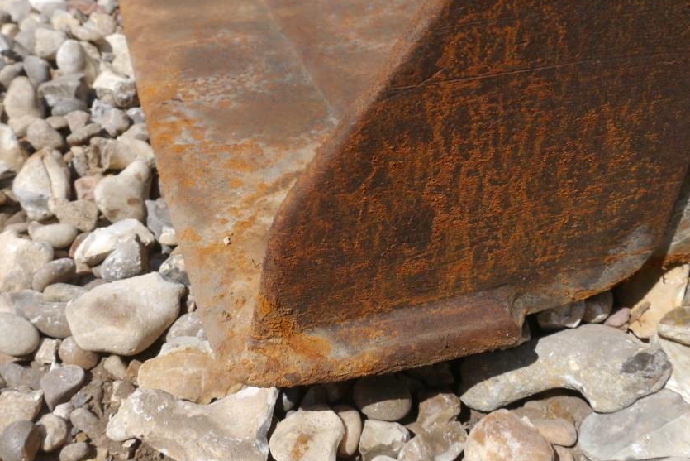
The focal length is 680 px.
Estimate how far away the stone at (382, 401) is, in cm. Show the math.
Edges: (353, 398), (412, 398)
True size ≈ 4.6 cm
Size in pixels = 412 − 353 = 59 px
Depth = focal length × true size ÷ size in pixels = 680 × 4.6 ÷ 59 = 53.0 cm
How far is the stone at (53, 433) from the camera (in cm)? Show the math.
Edges: (50, 413), (50, 452)
True size ≈ 3.0 cm
Size in pixels = 452 − 413 = 39 px
Depth = focal length × true size ÷ size in pixels = 680 × 3.0 ÷ 39 = 52.3 cm
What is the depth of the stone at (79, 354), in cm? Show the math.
Edges: (59, 343), (95, 367)
True size ≈ 3.5 cm
Size in pixels = √((95 − 59)² + (367 − 343)²) = 43 px
Depth = focal length × true size ÷ size in pixels = 680 × 3.5 ÷ 43 = 55.3 cm
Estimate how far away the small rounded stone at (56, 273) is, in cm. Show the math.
Edges: (31, 284), (75, 266)
True size ≈ 4.4 cm
Size in pixels = √((75 − 31)² + (284 − 266)²) = 48 px
Depth = focal length × true size ÷ size in pixels = 680 × 4.4 ÷ 48 = 62.3 cm
